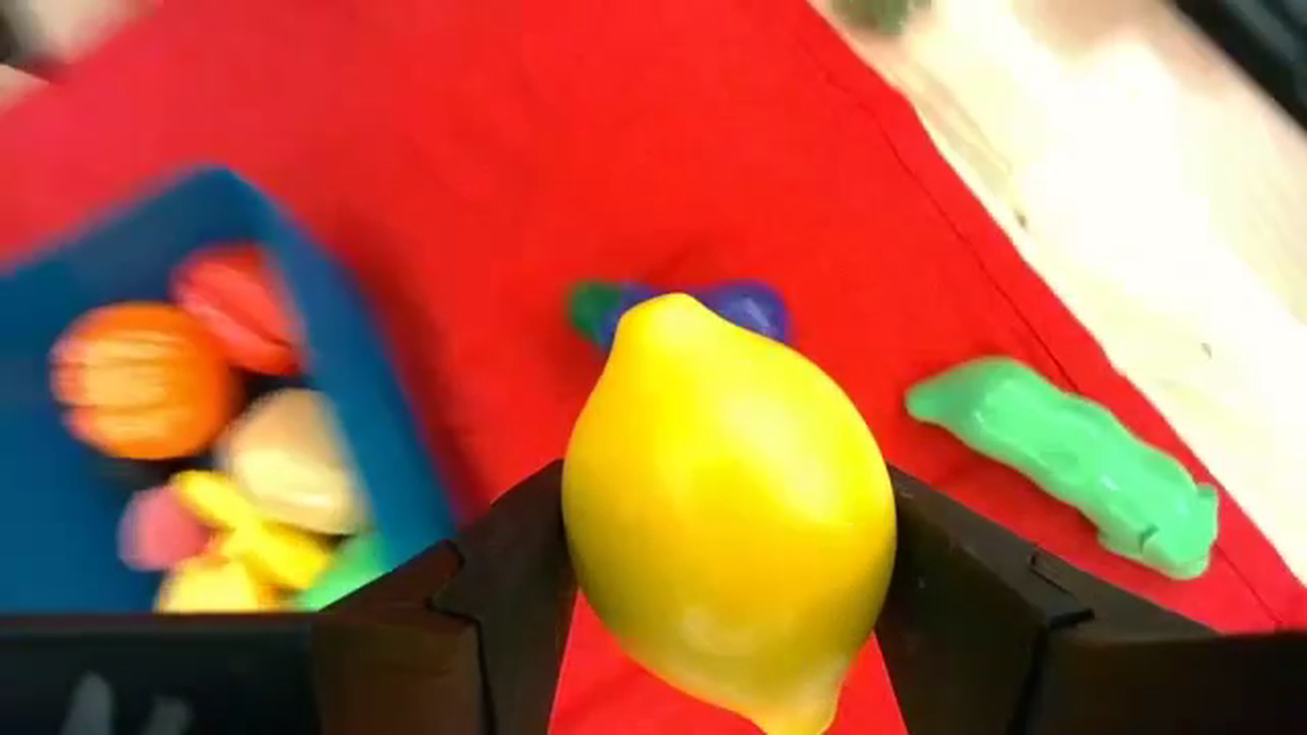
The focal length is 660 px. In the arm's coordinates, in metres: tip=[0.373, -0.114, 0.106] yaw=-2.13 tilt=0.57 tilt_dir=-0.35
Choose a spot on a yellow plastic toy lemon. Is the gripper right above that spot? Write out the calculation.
Yellow plastic toy lemon: at (728, 497)
Going straight down, the gripper lands at: (721, 490)
Gap right in the picture ≈ 0.002 m
Gap up in the picture ≈ -0.002 m
Picture right, in the arm's axes = (cos(yaw), sin(yaw)) = (cos(-2.13), sin(-2.13)) = (-0.531, -0.848)
Picture up, in the arm's axes = (-sin(yaw), cos(yaw)) = (0.848, -0.531)
Move = gap right × picture right + gap up × picture up = 0.002 × (-0.531, -0.848) + (-0.002) × (0.848, -0.531) = (-0.003, -0.001) m
Goal = tip + move = (0.373, -0.114) + (-0.003, -0.001) = (0.370, -0.115) m
Length of the move = √((-0.003)² + (-0.001)²) = 0.003 m
Lined up (within 0.02 m)? 0.003 < 0.02, so yes
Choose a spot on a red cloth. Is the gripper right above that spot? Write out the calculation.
Red cloth: at (515, 145)
Going straight down, the gripper lands at: (721, 490)
Gap right in the picture ≈ -0.079 m
Gap up in the picture ≈ 0.131 m
Picture right, in the arm's axes = (cos(yaw), sin(yaw)) = (cos(-2.13), sin(-2.13)) = (-0.531, -0.848)
Picture up, in the arm's axes = (-sin(yaw), cos(yaw)) = (0.848, -0.531)
Move = gap right × picture right + gap up × picture up = -0.079 × (-0.531, -0.848) + 0.131 × (0.848, -0.531) = (0.153, -0.003) m
Goal = tip + move = (0.373, -0.114) + (0.153, -0.003) = (0.526, -0.117) m
Length of the move = √(0.153² + (-0.003)²) = 0.153 m
Lined up (within 0.02 m)? 0.153 ≥ 0.02, so no
